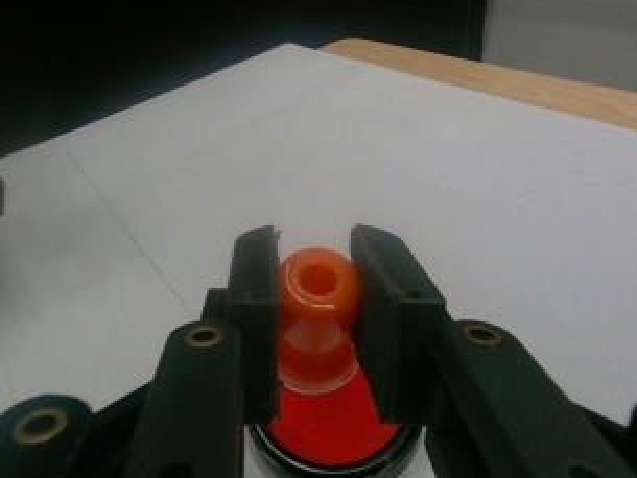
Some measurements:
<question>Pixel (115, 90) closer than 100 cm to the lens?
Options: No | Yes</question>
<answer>Yes</answer>
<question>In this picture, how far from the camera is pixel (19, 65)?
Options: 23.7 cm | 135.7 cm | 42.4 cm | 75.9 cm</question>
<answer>42.4 cm</answer>
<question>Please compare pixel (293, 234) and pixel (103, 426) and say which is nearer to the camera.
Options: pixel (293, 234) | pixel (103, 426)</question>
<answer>pixel (103, 426)</answer>
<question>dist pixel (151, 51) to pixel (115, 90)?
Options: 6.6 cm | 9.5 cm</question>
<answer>6.6 cm</answer>
